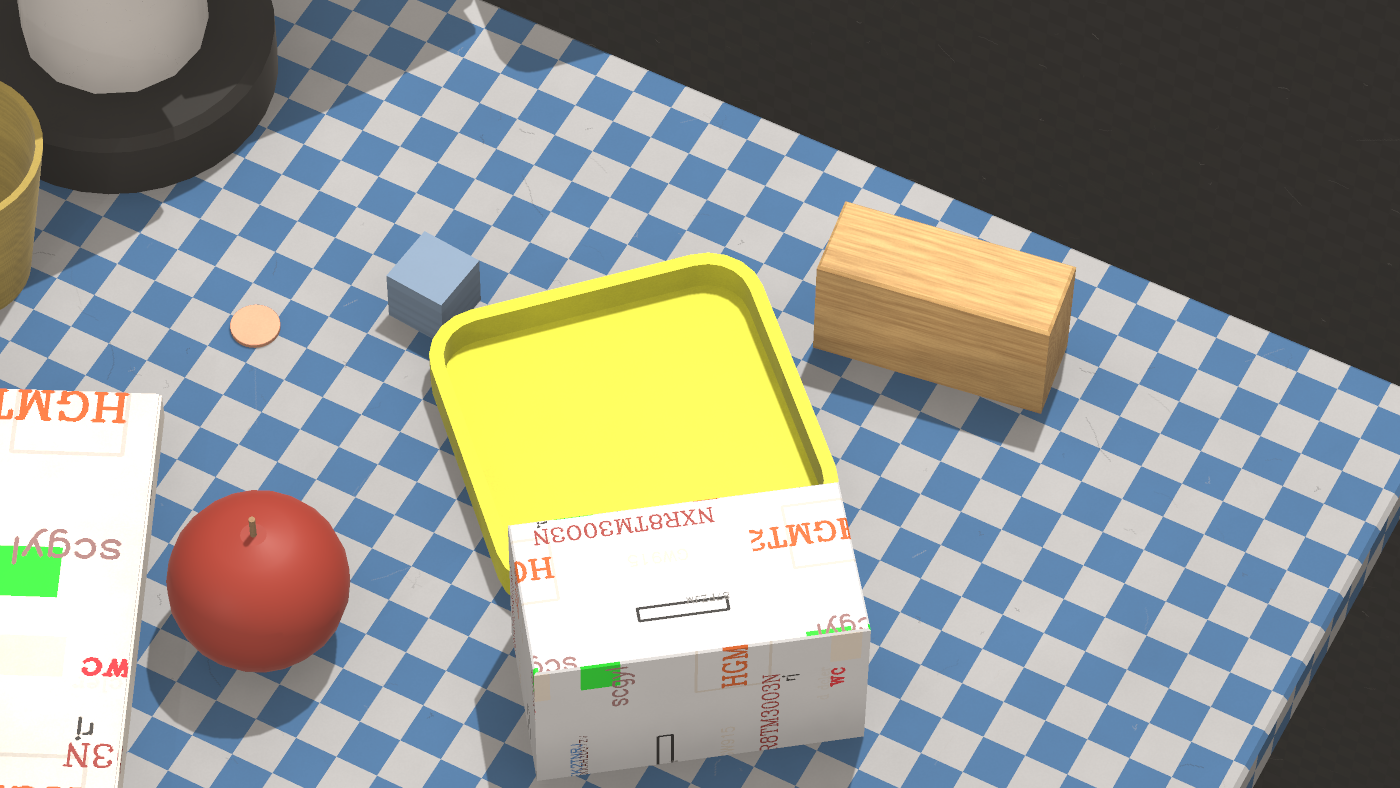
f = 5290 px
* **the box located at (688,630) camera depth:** 1.93 m
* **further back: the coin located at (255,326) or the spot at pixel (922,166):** the spot at pixel (922,166)
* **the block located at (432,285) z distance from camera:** 2.08 m
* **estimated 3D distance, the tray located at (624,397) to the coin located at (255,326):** 0.15 m
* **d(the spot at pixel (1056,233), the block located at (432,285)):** 0.55 m
